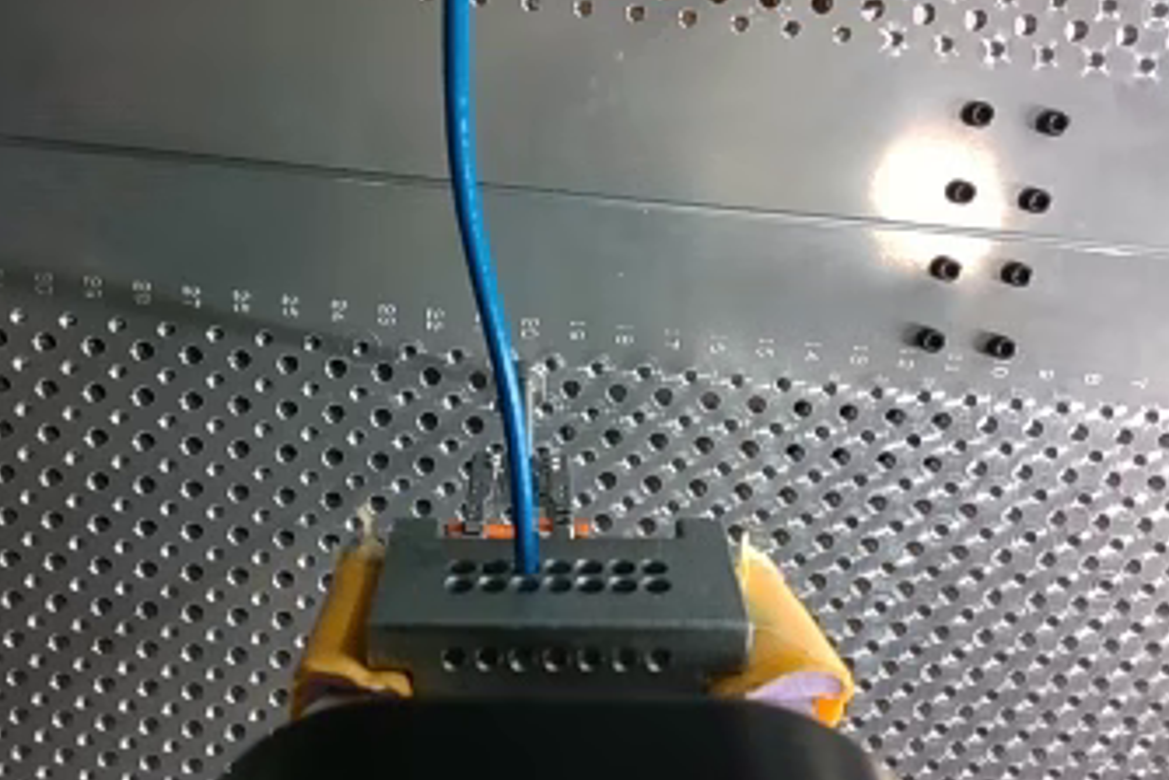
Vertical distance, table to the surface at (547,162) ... 0 cm
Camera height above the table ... 43 cm
